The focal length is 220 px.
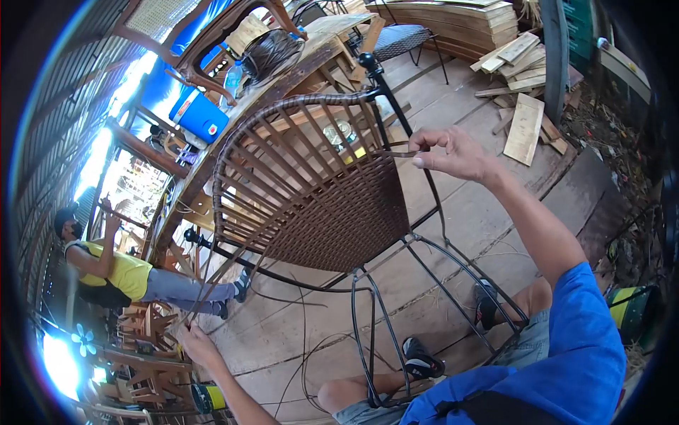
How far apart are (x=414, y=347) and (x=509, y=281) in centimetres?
48.7

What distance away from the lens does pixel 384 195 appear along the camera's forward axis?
0.414 meters

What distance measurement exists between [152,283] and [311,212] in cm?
127.2

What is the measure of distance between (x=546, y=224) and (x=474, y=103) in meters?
1.243

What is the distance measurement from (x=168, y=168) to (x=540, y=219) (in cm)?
135.1

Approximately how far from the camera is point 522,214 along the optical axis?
225 millimetres

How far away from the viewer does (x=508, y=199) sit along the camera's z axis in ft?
0.747

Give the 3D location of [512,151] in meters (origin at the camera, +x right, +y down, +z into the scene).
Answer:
(0.850, -0.343, 0.825)

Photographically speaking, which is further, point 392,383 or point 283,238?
point 392,383

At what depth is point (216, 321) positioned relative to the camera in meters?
1.489

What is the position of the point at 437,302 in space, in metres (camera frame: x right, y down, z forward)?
(0.396, 0.360, 0.831)

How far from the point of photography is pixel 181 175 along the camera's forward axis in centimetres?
87.4

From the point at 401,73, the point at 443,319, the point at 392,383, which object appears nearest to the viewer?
the point at 392,383

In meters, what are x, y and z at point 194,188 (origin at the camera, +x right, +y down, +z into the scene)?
(-0.732, -0.150, 0.857)

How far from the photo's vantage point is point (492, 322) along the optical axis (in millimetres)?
579

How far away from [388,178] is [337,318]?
33.54 inches

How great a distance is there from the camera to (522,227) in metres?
0.235

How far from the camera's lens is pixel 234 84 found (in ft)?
2.608

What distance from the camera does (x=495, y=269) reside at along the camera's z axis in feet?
2.498

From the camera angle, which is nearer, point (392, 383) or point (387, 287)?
point (392, 383)

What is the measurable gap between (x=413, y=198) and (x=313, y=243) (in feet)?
2.427

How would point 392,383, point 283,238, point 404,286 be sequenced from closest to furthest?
1. point 283,238
2. point 392,383
3. point 404,286
